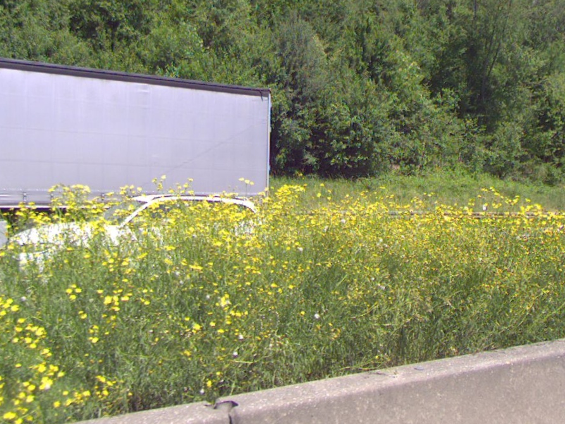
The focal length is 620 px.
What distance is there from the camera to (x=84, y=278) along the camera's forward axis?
2.94m

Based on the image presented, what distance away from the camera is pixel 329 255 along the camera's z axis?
287cm

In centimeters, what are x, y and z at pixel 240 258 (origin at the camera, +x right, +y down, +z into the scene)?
(-17, 17, 239)

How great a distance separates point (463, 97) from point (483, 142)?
13.5ft

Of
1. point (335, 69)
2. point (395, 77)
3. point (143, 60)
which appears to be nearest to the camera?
point (143, 60)

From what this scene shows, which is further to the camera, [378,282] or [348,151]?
[348,151]

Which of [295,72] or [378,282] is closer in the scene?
[378,282]

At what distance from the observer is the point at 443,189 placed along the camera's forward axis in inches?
1529

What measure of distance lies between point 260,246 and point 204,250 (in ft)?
1.99

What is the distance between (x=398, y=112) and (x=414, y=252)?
4373 cm

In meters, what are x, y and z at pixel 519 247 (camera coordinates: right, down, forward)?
(1.29, 0.19, 3.53)

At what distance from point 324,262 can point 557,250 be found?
4.17ft

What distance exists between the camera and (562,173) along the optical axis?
52612 millimetres

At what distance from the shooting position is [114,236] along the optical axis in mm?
2469

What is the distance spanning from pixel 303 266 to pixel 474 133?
49118 millimetres

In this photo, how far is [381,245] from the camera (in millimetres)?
2984

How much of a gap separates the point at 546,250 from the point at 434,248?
0.55 metres

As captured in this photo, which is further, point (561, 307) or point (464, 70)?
point (464, 70)

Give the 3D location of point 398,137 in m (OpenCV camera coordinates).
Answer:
(8.39, -5.27, 46.36)

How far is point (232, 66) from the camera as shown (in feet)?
105

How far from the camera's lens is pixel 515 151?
51.1 meters

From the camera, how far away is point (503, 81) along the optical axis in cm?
5236

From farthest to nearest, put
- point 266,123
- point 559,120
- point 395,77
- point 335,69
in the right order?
point 559,120 → point 395,77 → point 335,69 → point 266,123
